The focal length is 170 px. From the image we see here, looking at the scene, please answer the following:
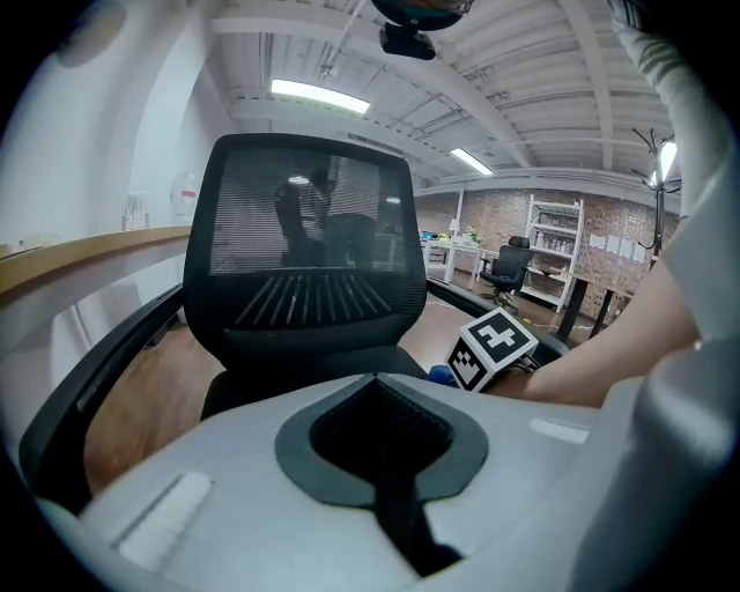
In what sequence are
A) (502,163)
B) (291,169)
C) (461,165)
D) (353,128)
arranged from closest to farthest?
(291,169), (353,128), (502,163), (461,165)

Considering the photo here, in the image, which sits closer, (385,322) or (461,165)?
(385,322)

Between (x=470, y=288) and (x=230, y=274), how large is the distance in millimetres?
3334

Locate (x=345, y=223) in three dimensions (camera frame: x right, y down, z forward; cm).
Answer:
(-5.4, -14.2, 35.6)

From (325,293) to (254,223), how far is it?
192 mm

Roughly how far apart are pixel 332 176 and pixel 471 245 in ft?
9.542

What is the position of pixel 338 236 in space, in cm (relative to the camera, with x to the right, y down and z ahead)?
(-6.8, -11.2, 35.1)

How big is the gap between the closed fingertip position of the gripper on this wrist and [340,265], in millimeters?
274

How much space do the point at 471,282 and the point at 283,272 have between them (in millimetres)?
3279

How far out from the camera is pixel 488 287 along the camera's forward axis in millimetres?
2929

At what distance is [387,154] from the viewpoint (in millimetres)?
402

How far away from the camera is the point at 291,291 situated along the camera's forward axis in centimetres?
31.9

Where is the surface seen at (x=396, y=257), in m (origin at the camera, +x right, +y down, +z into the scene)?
(0.057, -0.075, 0.391)

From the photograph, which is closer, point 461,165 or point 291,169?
point 291,169

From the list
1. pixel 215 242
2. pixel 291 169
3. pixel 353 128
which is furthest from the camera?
pixel 353 128

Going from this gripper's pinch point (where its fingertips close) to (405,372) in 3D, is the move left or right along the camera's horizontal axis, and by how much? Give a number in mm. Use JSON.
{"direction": "right", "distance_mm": 76}

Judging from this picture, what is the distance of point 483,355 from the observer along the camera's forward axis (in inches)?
6.20

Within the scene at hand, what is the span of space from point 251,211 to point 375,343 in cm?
42.3

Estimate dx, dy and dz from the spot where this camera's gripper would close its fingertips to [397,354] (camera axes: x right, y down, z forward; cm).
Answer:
(6.4, 12.3, 34.9)

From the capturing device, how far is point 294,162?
0.312 meters

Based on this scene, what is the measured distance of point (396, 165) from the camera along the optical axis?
1.331 feet

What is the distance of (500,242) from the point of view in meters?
3.589

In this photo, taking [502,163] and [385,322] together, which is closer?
[385,322]

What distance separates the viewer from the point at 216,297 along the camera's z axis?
244mm

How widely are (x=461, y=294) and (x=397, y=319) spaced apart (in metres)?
0.164

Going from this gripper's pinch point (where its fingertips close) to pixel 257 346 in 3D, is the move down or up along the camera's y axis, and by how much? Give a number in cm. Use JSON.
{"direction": "down", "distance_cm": 6.3}

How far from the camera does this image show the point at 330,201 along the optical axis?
343 mm
